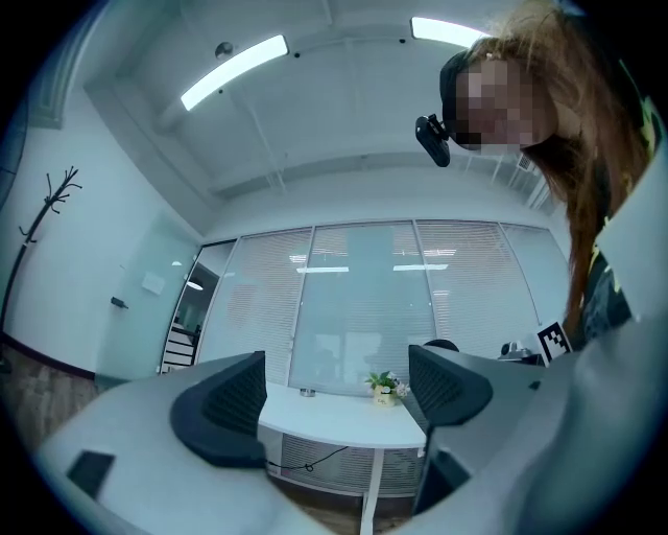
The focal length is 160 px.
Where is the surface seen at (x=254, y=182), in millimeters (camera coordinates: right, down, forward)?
(-1387, -1462, 2297)

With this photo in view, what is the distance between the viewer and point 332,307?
4.033 ft

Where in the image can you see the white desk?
[334, 418]

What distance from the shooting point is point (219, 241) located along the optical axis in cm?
196.2

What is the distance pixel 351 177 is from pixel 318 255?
1.389 meters

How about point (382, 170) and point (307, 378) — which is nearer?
point (307, 378)

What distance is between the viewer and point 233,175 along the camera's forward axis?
201.0cm

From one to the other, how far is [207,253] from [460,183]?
12.886 feet

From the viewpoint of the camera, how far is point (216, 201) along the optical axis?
239.7cm

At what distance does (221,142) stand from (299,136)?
3.874 ft

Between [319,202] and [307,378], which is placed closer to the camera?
[307,378]

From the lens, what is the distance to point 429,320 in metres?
1.030

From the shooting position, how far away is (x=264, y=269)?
1568 millimetres

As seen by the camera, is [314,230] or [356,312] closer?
[356,312]

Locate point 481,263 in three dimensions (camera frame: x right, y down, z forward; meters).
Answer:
(1.342, -0.044, 1.149)

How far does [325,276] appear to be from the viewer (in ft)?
4.545

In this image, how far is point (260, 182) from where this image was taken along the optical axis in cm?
230.8

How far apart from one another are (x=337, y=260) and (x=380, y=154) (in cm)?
170.0
